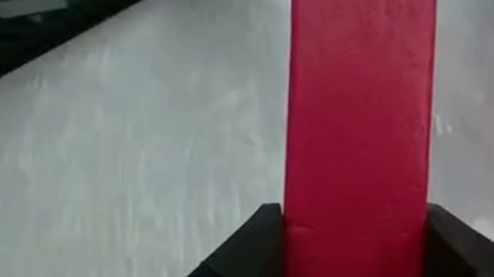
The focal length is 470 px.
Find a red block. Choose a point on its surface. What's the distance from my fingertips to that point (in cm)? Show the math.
Where the fingertips would meet: at (348, 224), depth ≈ 10.9 cm
Red block: at (358, 173), depth ≈ 9.6 cm
Forward = object depth − fingertip depth = 9.6 − 10.9 = -1.3 cm
Right of the fingertips ≈ 0.1 cm
Down from the fingertips ≈ -1.3 cm
Distance = √(forward² + right² + down²) = √((-1.3)² + 0.1² + (-1.3)²) = 1.8 cm
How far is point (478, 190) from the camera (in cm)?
23.7
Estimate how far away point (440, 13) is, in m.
0.287
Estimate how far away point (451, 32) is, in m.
0.280
